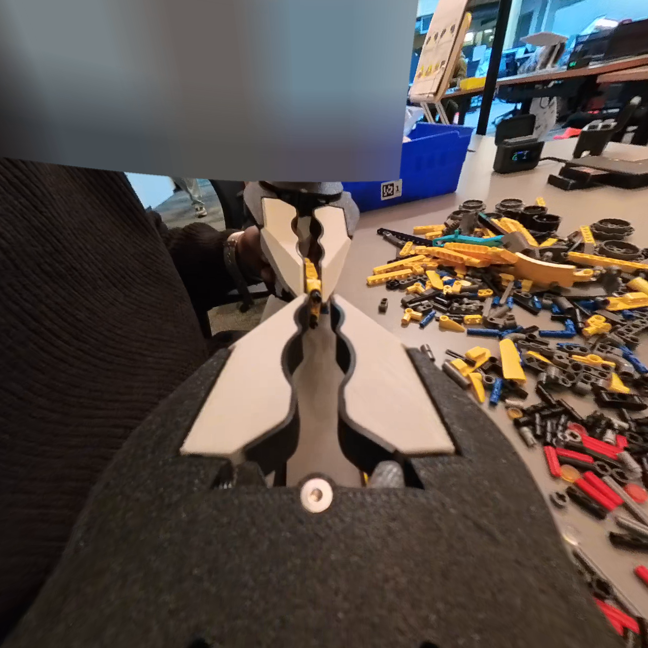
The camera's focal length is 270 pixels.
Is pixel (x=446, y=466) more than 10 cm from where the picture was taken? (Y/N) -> N
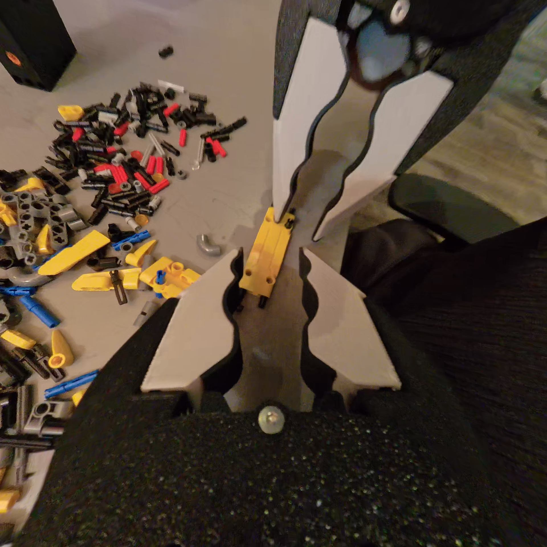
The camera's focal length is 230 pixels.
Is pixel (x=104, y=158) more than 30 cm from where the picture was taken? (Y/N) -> N
